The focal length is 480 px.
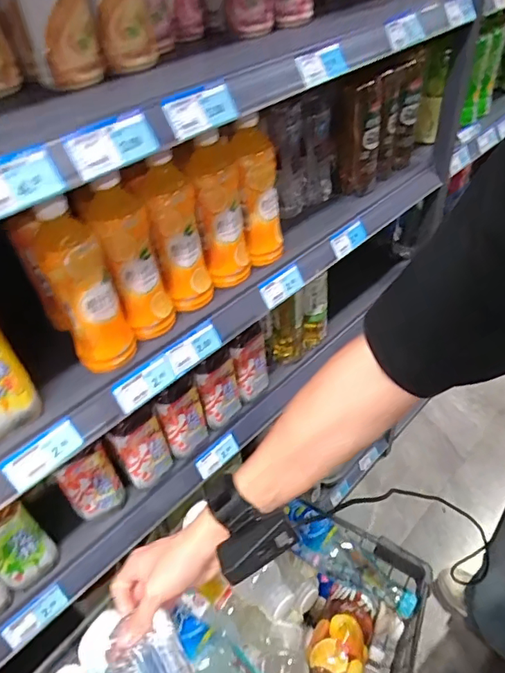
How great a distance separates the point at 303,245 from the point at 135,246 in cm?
29.4

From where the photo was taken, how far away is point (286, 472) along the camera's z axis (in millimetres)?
428

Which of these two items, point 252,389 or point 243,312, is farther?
point 252,389

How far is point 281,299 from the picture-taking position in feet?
2.310

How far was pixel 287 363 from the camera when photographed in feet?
2.945

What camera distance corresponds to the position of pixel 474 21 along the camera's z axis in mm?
741

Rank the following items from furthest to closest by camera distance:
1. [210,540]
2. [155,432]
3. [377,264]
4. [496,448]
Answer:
[496,448] > [377,264] > [155,432] > [210,540]

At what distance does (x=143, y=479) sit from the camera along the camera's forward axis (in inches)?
27.58

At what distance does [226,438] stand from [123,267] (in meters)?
0.370

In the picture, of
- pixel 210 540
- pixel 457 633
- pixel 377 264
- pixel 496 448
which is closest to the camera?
pixel 210 540

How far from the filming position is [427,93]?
2.996ft

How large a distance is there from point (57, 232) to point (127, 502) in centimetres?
42.7

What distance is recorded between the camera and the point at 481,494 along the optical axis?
4.830 feet

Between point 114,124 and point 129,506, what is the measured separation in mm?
543

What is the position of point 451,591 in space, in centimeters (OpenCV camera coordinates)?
(53.1, 68.0, 126.4)

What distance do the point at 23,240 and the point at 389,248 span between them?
0.813 m

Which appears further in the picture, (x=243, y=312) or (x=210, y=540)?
(x=243, y=312)

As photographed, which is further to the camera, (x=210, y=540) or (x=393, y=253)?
(x=393, y=253)

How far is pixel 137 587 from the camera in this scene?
493mm

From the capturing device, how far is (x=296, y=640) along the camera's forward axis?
0.591 meters

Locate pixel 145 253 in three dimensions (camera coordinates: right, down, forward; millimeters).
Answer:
(-122, -95, 548)

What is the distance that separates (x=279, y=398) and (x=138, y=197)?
0.442 metres

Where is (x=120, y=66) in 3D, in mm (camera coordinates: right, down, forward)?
(-141, -289, 512)
